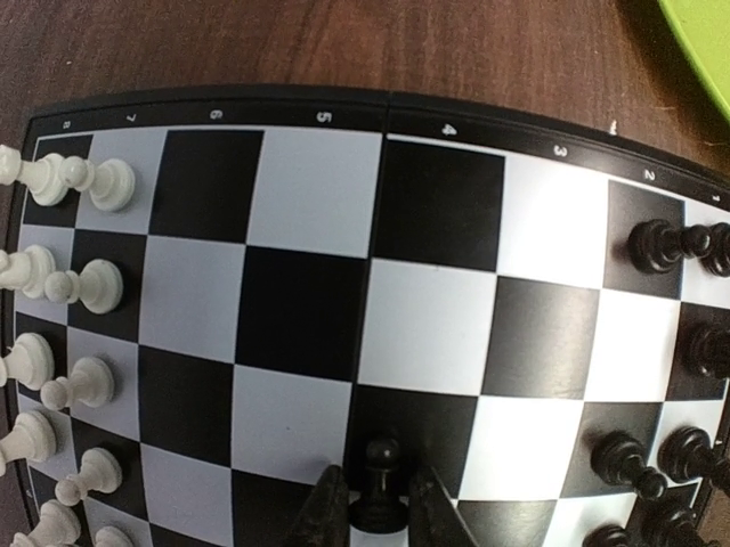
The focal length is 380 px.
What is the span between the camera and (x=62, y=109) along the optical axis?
9.7 cm

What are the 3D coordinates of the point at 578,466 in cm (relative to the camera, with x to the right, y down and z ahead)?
(5.9, 5.3, 9.3)

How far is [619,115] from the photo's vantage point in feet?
0.355

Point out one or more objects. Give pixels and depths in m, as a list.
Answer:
- board [228,112]: 0.095 m
- black pawn [381,462]: 0.088 m

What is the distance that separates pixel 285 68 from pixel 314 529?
128 mm

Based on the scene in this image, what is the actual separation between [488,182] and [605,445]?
0.083 meters

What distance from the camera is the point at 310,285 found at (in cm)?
9.5

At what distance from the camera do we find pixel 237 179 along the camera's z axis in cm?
9.5

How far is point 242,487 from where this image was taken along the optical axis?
96 millimetres

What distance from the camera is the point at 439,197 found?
0.094m

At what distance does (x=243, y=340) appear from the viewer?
95 millimetres

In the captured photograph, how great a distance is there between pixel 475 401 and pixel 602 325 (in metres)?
0.041

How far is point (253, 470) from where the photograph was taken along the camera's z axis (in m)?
0.096

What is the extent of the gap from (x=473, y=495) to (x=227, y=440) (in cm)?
7.0

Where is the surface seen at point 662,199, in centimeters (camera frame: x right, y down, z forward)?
(8.6, -2.5, 9.2)
